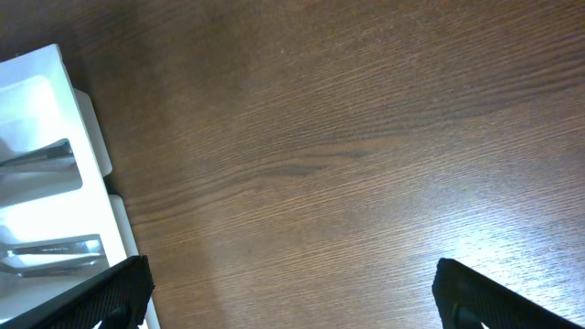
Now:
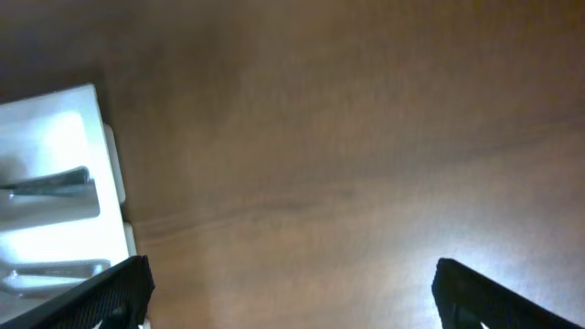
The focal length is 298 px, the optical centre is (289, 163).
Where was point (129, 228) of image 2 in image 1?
[119, 202]
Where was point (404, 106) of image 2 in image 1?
[420, 52]
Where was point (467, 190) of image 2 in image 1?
[491, 145]
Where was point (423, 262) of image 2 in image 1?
[441, 227]
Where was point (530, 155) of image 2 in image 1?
[566, 102]
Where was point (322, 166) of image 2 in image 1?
[328, 126]
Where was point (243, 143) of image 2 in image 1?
[239, 105]
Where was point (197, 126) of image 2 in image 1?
[187, 88]
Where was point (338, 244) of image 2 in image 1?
[348, 210]
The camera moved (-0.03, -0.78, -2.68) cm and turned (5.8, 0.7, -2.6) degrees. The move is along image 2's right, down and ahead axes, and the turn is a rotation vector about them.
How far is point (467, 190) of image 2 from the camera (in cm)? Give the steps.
Same point in image 1: (491, 145)
Lens distortion: small
Corrected for the turn = (491, 145) rotated by (-5.8, -0.7, 2.6) degrees = (486, 184)
Parallax in x = 486 - 467 = 19 px
Pixels from centre = 486 - 289 = 197 px
Depth = (focal length * move right - pixels from centre * move ahead) / parallax = (298 * (-0.03) - 197 * (-2.68)) / 19 = (-8.94 - (-527.96)) / 19 = 519.02 / 19 = 27.3 cm
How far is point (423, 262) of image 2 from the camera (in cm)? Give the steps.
Same point in image 1: (441, 227)
Lens distortion: small
Corrected for the turn = (441, 227) rotated by (-5.8, -0.7, 2.6) degrees = (437, 266)
Parallax in x = 437 - 423 = 14 px
Pixels from centre = 437 - 289 = 148 px
Depth = (focal length * move right - pixels from centre * move ahead) / parallax = (298 * (-0.03) - 148 * (-2.68)) / 14 = (-8.94 - (-396.64)) / 14 = 387.7 / 14 = 27.7 cm
